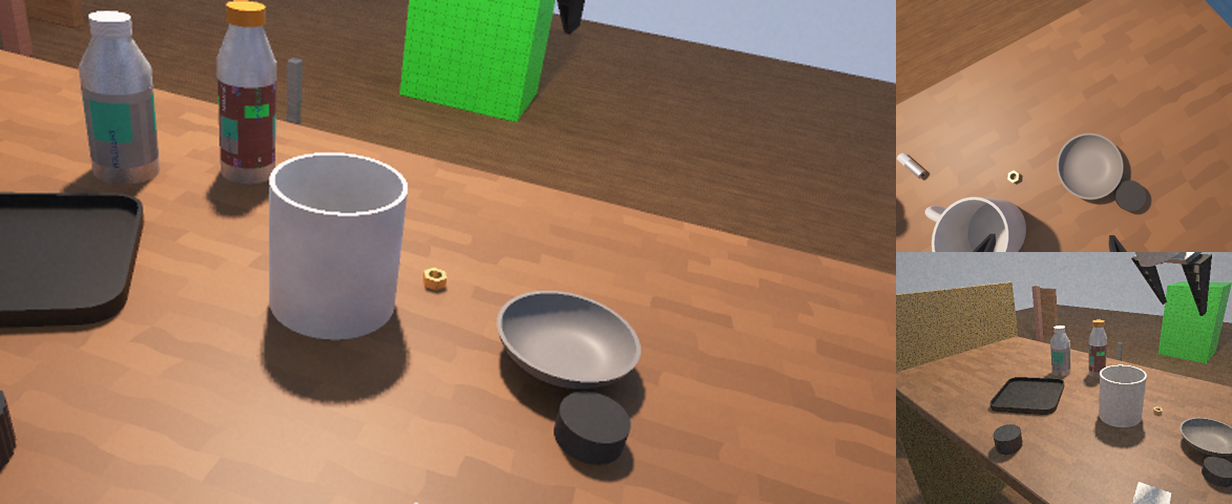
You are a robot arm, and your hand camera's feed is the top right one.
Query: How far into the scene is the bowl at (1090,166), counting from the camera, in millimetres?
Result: Estimated at 394 mm.
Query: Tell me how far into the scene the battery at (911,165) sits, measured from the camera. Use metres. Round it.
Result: About 0.40 m from the camera.
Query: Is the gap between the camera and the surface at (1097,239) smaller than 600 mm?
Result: Yes
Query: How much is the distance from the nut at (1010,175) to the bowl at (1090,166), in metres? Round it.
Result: Around 0.12 m, point to point.
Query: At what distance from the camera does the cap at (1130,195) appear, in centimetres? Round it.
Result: Approximately 37 cm.
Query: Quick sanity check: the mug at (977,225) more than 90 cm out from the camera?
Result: No
